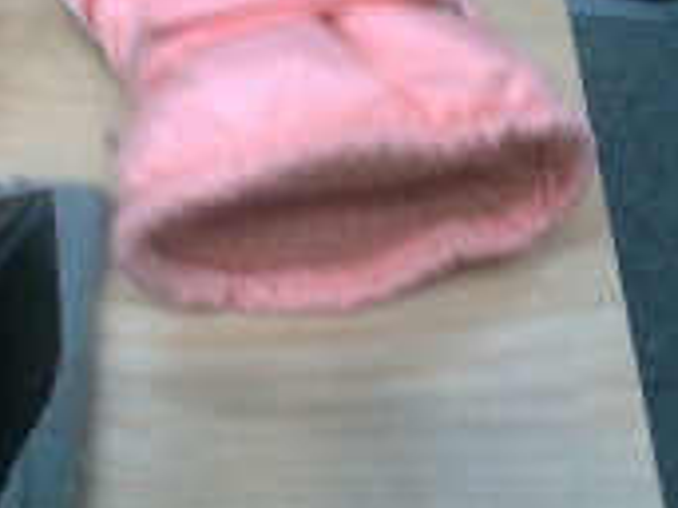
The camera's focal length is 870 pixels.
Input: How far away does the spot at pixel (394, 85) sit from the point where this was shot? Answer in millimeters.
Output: 162
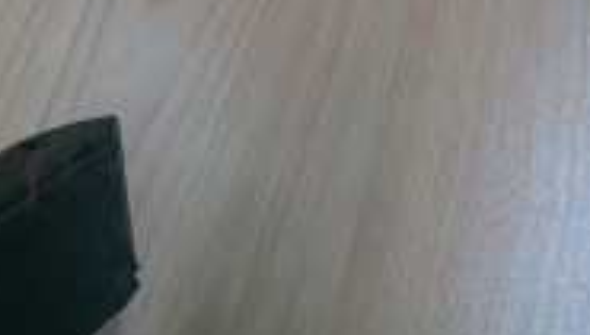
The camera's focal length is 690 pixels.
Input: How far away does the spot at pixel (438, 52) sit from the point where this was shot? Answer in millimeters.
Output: 126
